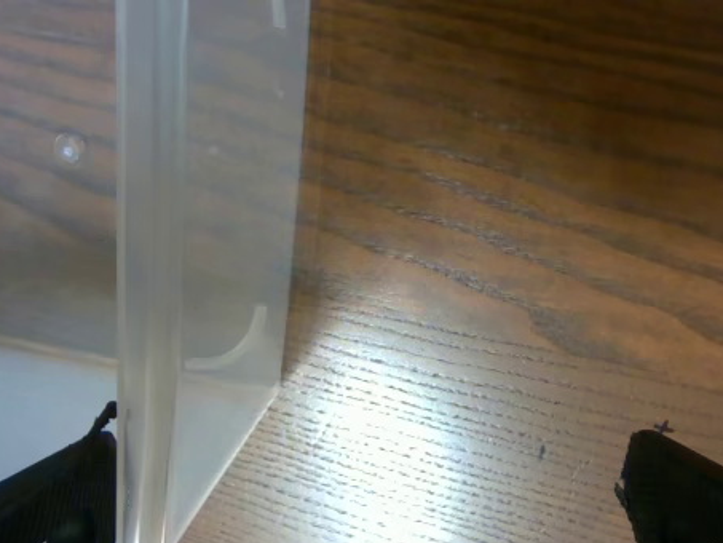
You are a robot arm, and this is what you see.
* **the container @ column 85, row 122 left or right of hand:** left
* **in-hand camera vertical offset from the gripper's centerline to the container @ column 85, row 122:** up by 5 cm
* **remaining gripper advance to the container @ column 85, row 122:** 12 cm
